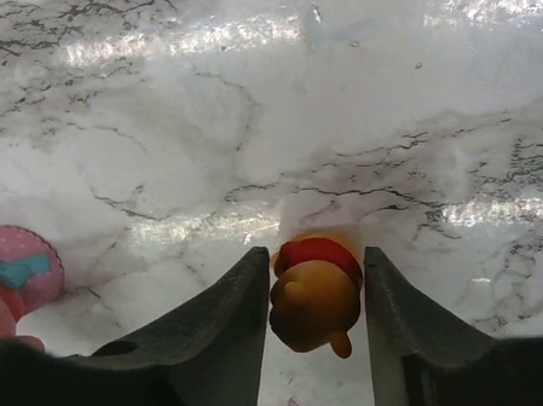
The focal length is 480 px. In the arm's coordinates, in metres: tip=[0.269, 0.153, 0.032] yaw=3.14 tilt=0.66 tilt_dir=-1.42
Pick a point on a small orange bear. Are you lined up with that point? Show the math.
Small orange bear: at (317, 268)
Going straight down, the gripper lands at: (316, 258)
Gap right in the image ≈ 0.003 m
Gap up in the image ≈ 0.001 m
Image right, in the arm's axes = (cos(yaw), sin(yaw)) = (cos(3.14), sin(3.14)) = (-1.000, 0.002)
Image up, in the arm's axes = (-sin(yaw), cos(yaw)) = (-0.002, -1.000)
Move = gap right × image right + gap up × image up = 0.003 × (-1.000, 0.002) + 0.001 × (-0.002, -1.000) = (-0.003, -0.001) m
Target = tip + move = (0.269, 0.153) + (-0.003, -0.001) = (0.266, 0.152) m
Distance to move = √((-0.003)² + (-0.001)²) = 0.003 m
Lined up (within 0.02 m)? 0.003 < 0.02, so yes
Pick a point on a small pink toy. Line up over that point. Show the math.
Small pink toy: at (6, 274)
Going straight down, the gripper lands at: (316, 258)
Gap right in the image ≈ -0.108 m
Gap up in the image ≈ -0.009 m
Image right, in the arm's axes = (cos(yaw), sin(yaw)) = (cos(3.14), sin(3.14)) = (-1.000, 0.002)
Image up, in the arm's axes = (-sin(yaw), cos(yaw)) = (-0.002, -1.000)
Move = gap right × image right + gap up × image up = -0.108 × (-1.000, 0.002) + (-0.009) × (-0.002, -1.000) = (0.108, 0.009) m
Target = tip + move = (0.269, 0.153) + (0.108, 0.009) = (0.377, 0.162) m
Distance to move = √(0.108² + 0.009²) = 0.108 m
Already lined up (within 0.02 m)? 0.108 ≥ 0.02, so no
